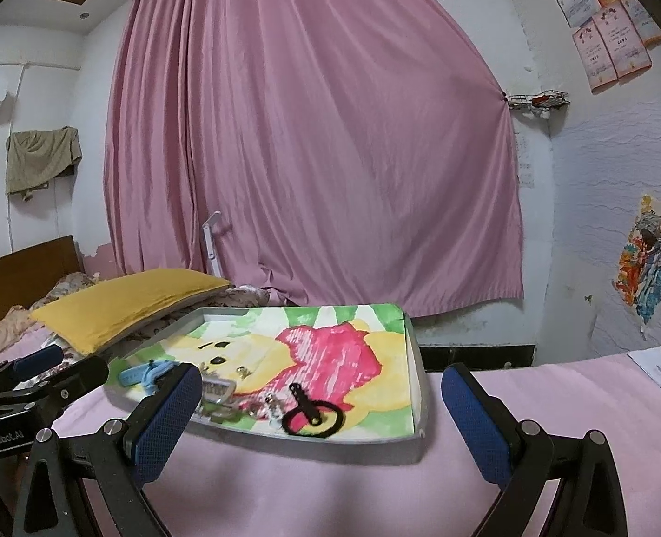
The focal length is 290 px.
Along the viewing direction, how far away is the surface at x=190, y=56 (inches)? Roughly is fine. about 45 inches
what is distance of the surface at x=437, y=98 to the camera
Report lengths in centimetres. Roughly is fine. about 103 centimetres
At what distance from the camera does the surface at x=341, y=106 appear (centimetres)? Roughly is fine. about 111 centimetres
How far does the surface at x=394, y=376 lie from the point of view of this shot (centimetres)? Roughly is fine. about 30 centimetres
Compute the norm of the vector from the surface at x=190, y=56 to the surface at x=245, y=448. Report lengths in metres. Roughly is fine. about 1.81 metres
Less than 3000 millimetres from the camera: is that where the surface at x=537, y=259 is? yes
